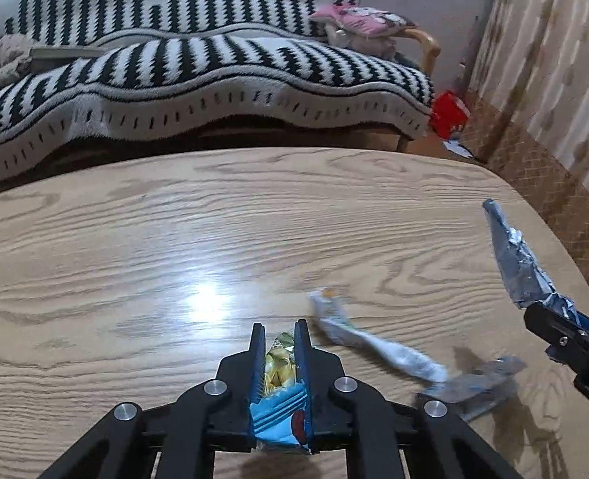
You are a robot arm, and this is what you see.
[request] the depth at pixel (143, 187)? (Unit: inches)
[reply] 10.1 inches
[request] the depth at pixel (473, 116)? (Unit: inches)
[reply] 64.8 inches
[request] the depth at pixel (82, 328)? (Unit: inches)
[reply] 6.0 inches
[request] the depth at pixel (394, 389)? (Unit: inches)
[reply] 6.6 inches
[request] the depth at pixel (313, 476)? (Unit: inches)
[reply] 4.8 inches
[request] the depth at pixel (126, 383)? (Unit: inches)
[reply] 5.4 inches
